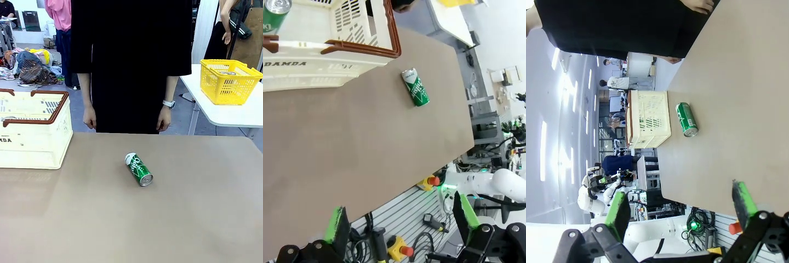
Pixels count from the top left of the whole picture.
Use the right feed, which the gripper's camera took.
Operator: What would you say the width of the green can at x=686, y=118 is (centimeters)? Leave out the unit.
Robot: 5.1
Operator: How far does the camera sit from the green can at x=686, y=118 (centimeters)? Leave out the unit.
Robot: 67.0
